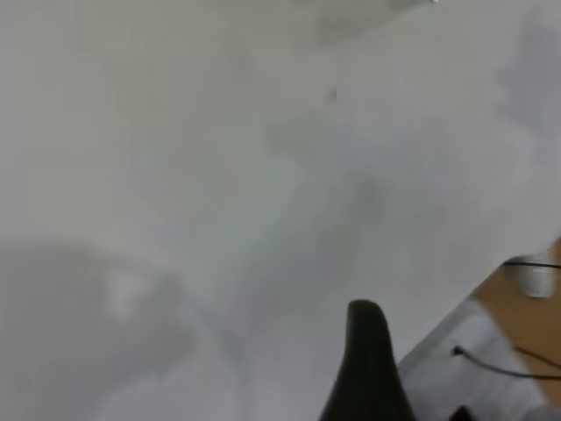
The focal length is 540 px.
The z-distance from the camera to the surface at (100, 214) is 0.414 metres.
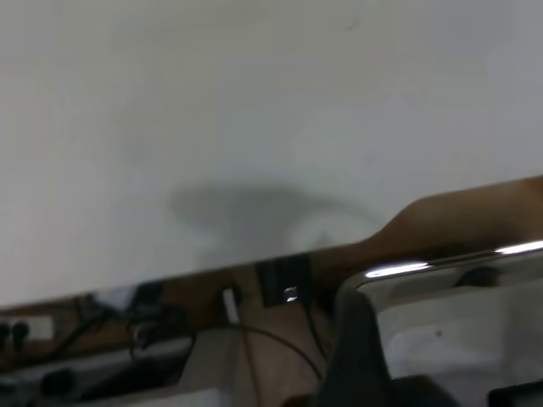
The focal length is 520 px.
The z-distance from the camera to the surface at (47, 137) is 0.389 metres.
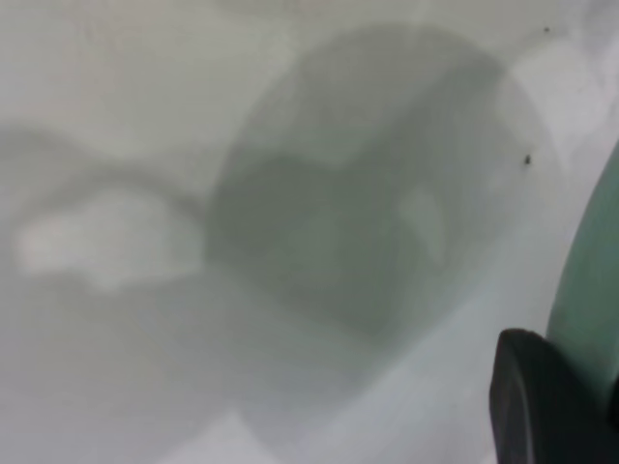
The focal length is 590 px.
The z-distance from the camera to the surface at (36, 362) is 0.186 metres.
